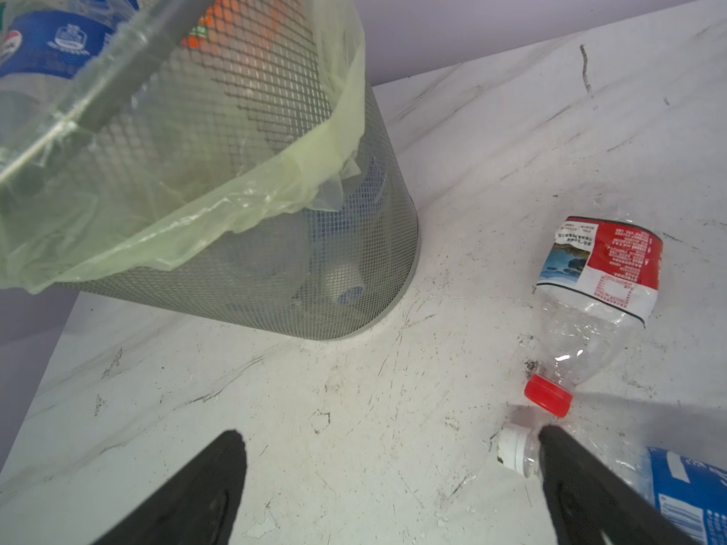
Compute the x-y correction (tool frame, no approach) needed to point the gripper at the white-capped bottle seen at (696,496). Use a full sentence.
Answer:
In the wrist camera view, aligning the jaws with the white-capped bottle seen at (696,496) takes a move of 17.1 cm to the right and 9.4 cm down.
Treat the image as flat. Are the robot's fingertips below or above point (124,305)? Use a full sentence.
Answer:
In the image, the robot's fingertips are below point (124,305).
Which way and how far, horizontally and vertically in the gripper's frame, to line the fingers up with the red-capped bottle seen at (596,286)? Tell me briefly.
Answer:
Go 16.0 cm to the right and 3.0 cm down.
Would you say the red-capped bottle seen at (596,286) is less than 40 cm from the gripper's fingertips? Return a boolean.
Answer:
True
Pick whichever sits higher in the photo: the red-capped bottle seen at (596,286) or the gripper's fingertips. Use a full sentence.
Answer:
The red-capped bottle seen at (596,286) is higher in the photo.
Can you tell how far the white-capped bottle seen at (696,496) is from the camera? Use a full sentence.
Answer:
The white-capped bottle seen at (696,496) has a depth from the camera of 17.2 cm.
